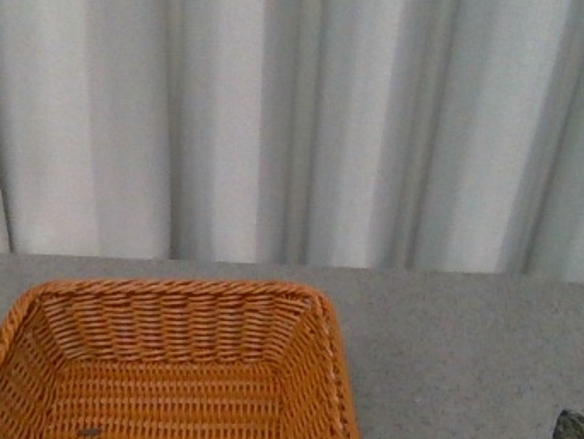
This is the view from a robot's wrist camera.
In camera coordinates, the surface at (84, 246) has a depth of 27.6 in.
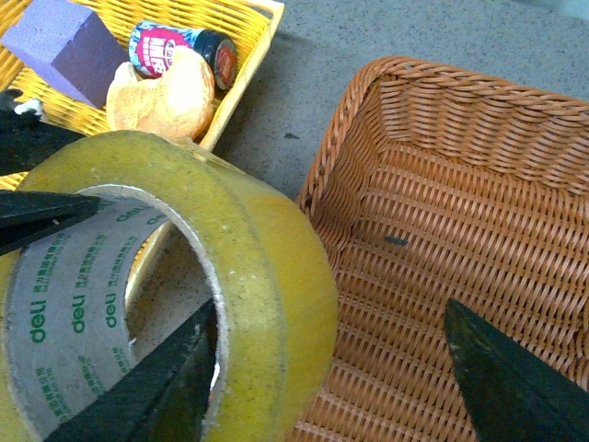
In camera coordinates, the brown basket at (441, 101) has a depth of 10.4 in.
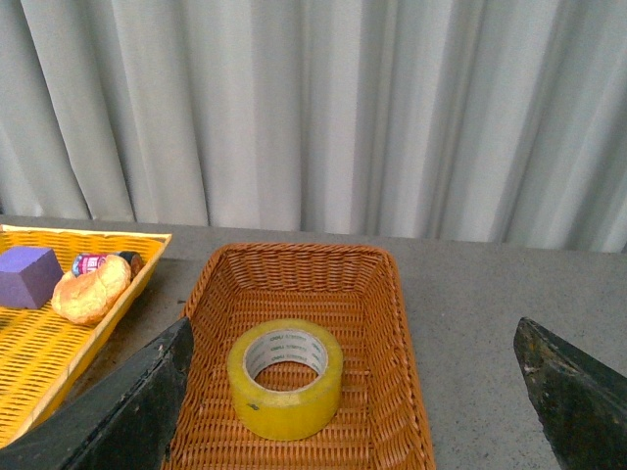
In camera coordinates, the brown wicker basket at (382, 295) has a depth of 18.8 in.
